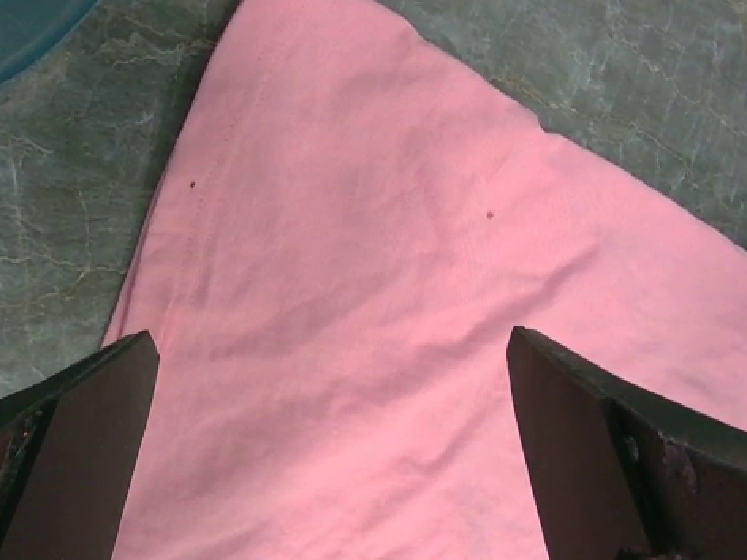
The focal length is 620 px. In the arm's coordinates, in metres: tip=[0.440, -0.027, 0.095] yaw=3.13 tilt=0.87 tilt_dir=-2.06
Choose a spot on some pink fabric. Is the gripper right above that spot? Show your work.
Pink fabric: pixel (364, 214)
Going straight down, the gripper lands at: (223, 294)
Gap right in the image ≈ 0.057 m
Gap up in the image ≈ 0.027 m
Image right, in the arm's axes = (cos(yaw), sin(yaw)) = (cos(3.13), sin(3.13)) = (-1.000, 0.012)
Image up, in the arm's axes = (-sin(yaw), cos(yaw)) = (-0.012, -1.000)
Move = gap right × image right + gap up × image up = 0.057 × (-1.000, 0.012) + 0.027 × (-0.012, -1.000) = (-0.057, -0.026) m
Goal = tip + move = (0.440, -0.027) + (-0.057, -0.026) = (0.383, -0.053) m
Distance to move = √((-0.057)² + (-0.026)²) = 0.063 m
Lined up (within 0.02 m)? 0.063 ≥ 0.02, so no
